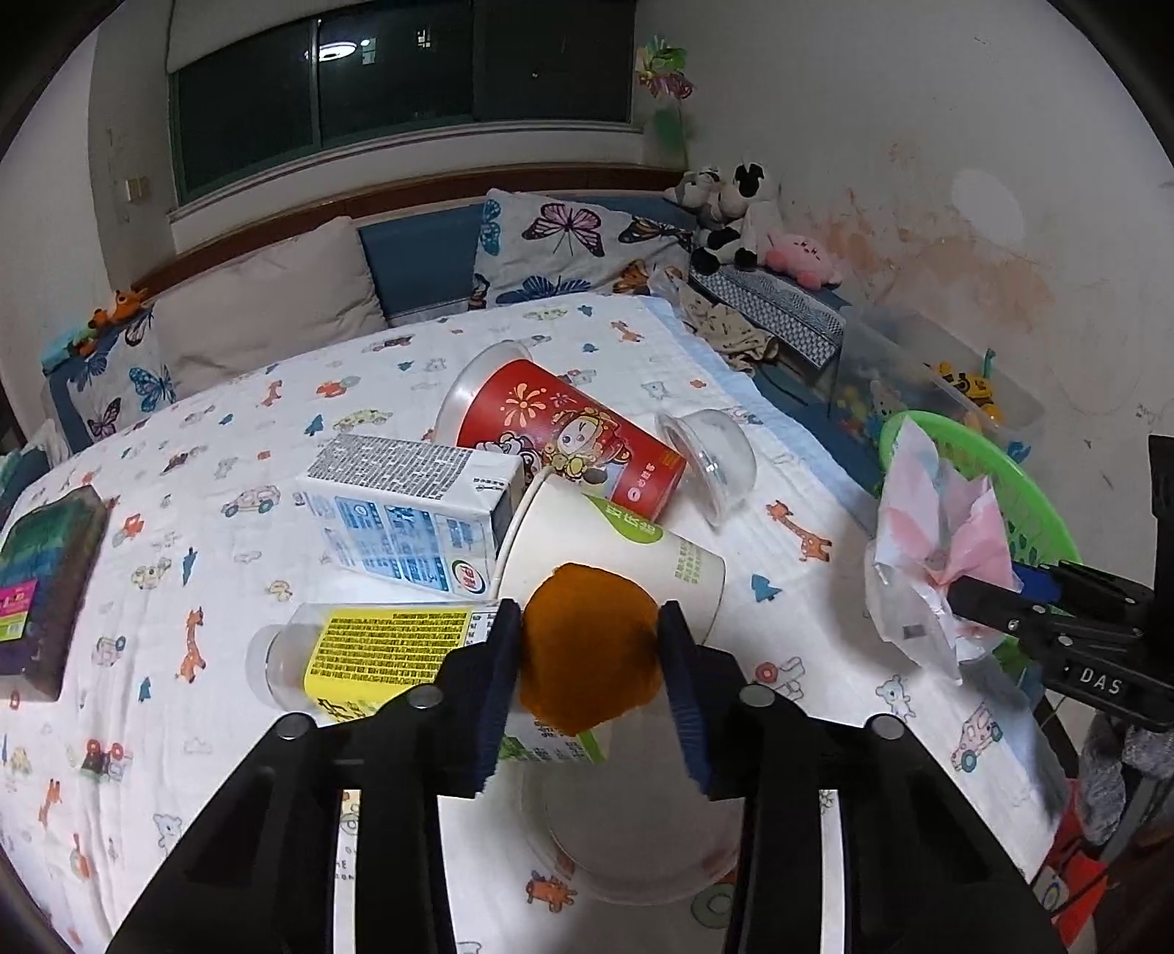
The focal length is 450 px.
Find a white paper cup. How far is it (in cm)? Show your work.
Pixel: (560, 525)
Edges: (508, 530), (721, 594)
Apparent span = sqrt((721 - 508)^2 + (594 - 530)^2) = 222 px
Physical span: about 8.4 cm
Distance = focal length * physical span / apparent span = 450 * 8.4 / 222 = 17.0 cm
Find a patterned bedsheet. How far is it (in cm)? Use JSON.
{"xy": [210, 551], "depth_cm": 23.0}
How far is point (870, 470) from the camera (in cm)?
75.7
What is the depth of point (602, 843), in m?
0.138
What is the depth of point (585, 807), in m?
0.149
